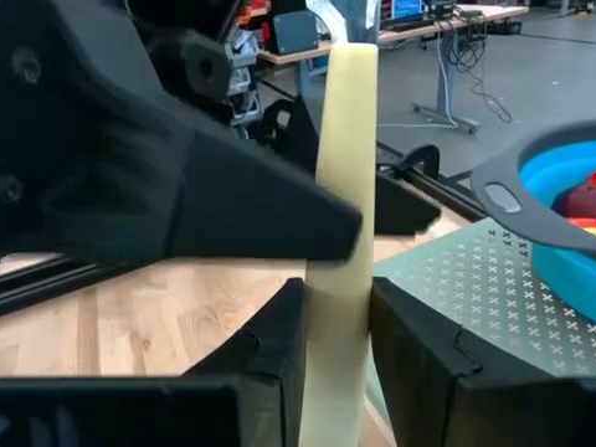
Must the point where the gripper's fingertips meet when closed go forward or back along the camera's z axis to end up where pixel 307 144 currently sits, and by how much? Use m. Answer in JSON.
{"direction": "forward", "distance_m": 0.052}

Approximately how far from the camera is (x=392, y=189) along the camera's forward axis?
13.9 centimetres

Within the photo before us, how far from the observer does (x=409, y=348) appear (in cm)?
7.4

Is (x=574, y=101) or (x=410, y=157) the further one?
(x=574, y=101)

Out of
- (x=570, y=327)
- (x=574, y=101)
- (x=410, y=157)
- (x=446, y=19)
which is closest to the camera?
(x=570, y=327)

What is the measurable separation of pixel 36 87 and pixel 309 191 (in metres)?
0.060

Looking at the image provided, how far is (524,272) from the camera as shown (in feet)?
0.961

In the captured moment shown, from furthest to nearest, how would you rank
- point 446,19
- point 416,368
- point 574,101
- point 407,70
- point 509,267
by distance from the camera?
point 407,70, point 574,101, point 446,19, point 509,267, point 416,368

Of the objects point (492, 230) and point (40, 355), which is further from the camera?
point (40, 355)

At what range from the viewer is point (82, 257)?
0.090 m

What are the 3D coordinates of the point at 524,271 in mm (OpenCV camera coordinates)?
(166, 35, 294)

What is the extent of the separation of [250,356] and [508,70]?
454.1 centimetres

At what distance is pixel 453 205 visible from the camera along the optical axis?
25.45 inches

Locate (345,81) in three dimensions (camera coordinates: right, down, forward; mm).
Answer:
(10, -31, 89)

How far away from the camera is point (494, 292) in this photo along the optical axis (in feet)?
0.919

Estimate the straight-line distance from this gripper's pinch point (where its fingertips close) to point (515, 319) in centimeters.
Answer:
20.4

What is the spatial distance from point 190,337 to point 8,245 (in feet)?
1.361

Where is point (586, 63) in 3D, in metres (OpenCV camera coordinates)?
(2.691, -1.488, 3.732)

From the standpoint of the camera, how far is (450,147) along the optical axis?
2722 mm

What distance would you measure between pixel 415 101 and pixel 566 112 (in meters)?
1.135

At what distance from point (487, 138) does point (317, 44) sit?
138.0cm

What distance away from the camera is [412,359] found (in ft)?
0.236

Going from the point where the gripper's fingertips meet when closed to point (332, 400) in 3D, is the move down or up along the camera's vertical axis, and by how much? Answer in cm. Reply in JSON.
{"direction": "down", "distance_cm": 2.5}

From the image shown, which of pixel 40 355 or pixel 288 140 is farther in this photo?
pixel 40 355

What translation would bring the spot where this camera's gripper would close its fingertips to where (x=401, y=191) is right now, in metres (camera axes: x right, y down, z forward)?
(0.025, -0.030, 0.028)

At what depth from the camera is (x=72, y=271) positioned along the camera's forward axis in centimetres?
57.5

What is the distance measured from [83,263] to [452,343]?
2.039 ft
